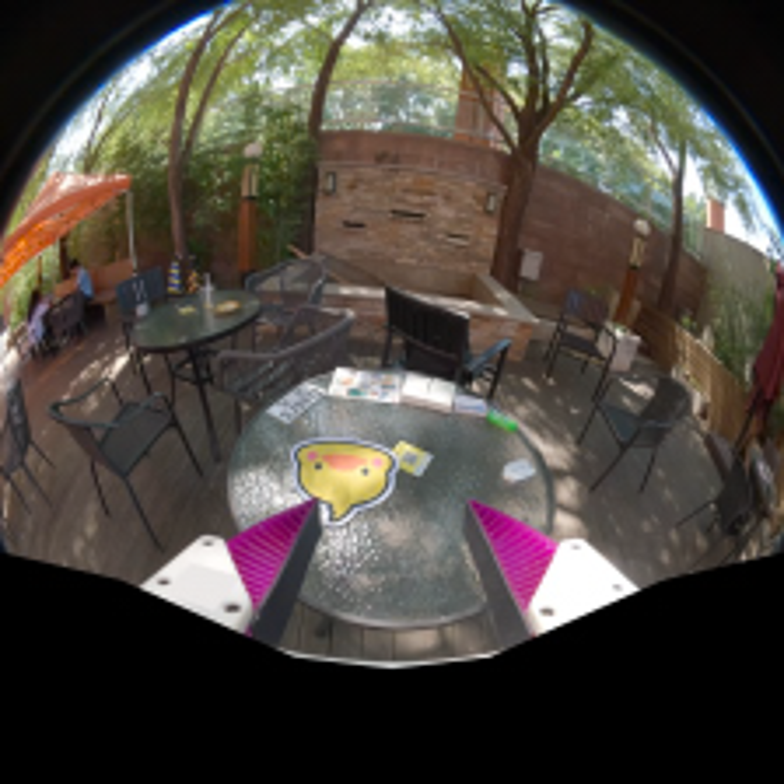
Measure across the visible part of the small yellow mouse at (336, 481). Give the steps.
Real span ≈ 20.6 cm
Endpoints: (299, 481), (393, 481)
Span in the image = 393 - 299 = 94 px
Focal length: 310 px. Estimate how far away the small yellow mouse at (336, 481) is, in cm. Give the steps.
Depth = focal length * real span / span in the image = 310 * 20.6 / 94 = 67.9 cm
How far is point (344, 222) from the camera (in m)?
3.819
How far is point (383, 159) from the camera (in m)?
3.370
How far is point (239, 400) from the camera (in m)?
1.327
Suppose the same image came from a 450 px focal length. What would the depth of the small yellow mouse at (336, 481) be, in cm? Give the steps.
Depth = focal length * real span / span in the image = 450 * 20.6 / 94 = 98.6 cm
